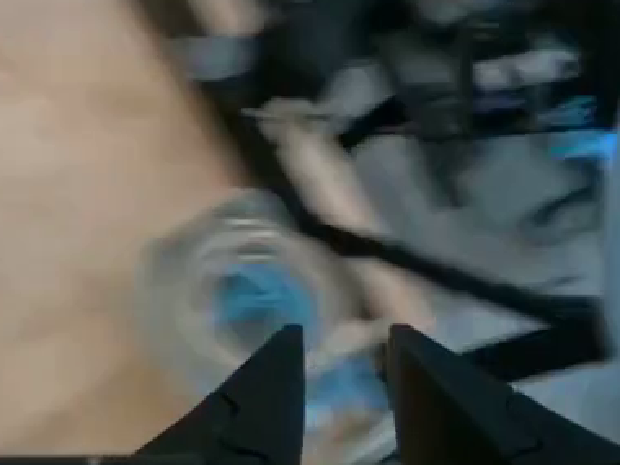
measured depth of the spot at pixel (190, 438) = 6.1 centimetres.
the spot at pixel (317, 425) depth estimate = 40.9 centimetres.
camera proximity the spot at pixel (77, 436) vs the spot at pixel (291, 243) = The spot at pixel (77, 436).
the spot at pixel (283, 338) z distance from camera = 9.6 centimetres.
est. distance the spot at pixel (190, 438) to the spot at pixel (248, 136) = 54.3 centimetres.
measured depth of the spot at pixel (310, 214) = 58.0 centimetres.
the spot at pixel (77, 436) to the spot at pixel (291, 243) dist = 21.6 centimetres.
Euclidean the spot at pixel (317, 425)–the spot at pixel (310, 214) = 24.1 centimetres.
